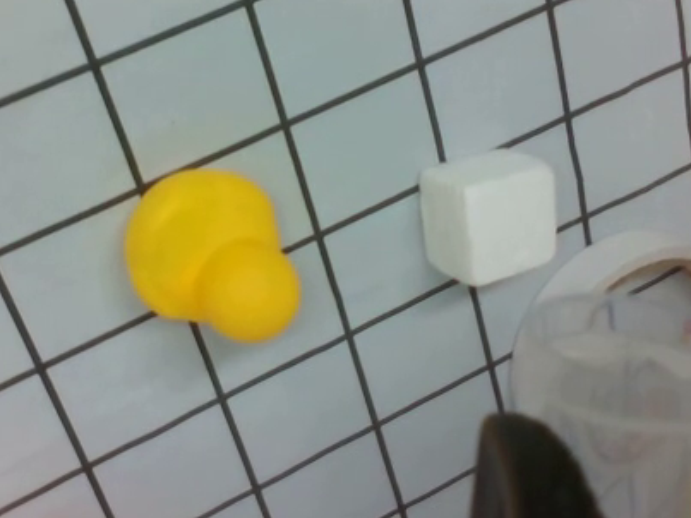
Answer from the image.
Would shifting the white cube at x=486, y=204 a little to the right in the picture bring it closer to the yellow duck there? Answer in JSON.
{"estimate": "no"}
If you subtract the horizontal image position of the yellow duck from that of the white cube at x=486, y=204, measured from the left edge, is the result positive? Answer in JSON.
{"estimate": "yes"}
